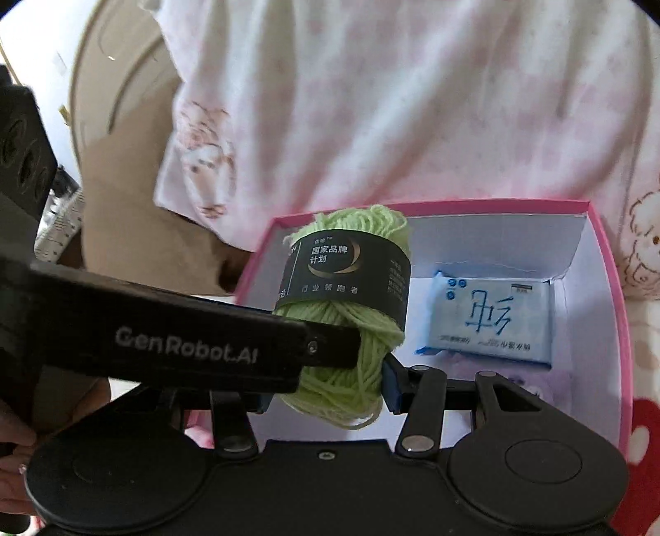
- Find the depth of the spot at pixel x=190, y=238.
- 37.6 cm or so.
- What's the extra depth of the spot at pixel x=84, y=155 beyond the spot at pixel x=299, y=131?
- Close to 28.8 cm.
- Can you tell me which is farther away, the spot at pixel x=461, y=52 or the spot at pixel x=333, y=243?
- That's the spot at pixel x=461, y=52.
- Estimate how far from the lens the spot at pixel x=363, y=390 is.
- Maybe 11.6 cm.
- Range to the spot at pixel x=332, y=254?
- Depth: 13.3 cm.
